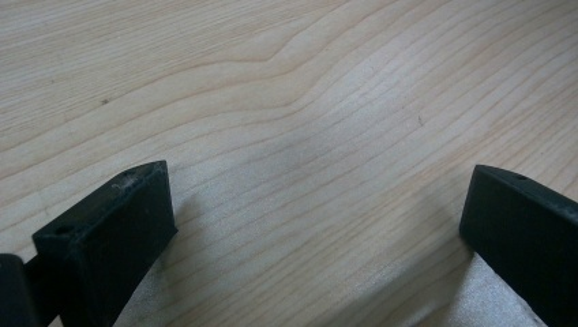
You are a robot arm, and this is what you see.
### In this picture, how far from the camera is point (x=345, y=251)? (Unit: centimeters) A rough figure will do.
9 cm

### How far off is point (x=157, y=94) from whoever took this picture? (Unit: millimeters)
118 mm

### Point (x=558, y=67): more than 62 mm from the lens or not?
Yes

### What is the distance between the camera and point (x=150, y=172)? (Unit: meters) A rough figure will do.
0.08 m

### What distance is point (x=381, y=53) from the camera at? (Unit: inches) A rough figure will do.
5 in

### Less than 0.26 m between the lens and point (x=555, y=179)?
Yes

